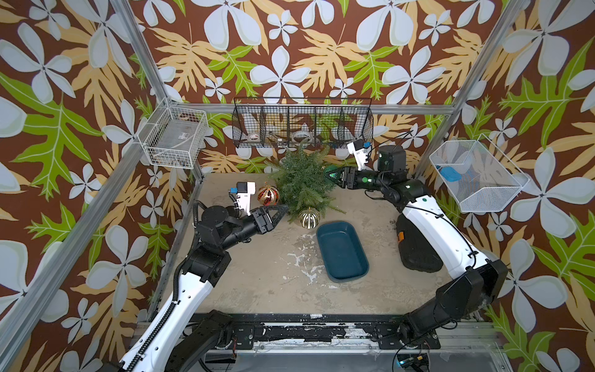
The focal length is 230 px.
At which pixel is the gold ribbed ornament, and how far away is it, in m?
(309, 219), 0.754 m
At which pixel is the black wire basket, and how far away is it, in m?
(289, 122), 0.990 m
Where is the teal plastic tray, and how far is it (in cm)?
(345, 258), 92.1 cm
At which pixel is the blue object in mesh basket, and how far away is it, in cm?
(451, 174), 87.7 cm
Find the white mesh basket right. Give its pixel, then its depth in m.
(480, 180), 0.831 m
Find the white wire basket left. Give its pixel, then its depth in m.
(171, 135), 0.876 m
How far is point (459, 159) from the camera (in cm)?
95.6
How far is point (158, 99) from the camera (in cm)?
89.9
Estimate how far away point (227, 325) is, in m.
0.663
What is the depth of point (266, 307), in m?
0.829
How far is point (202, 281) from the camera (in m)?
0.477
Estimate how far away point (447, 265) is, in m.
0.472
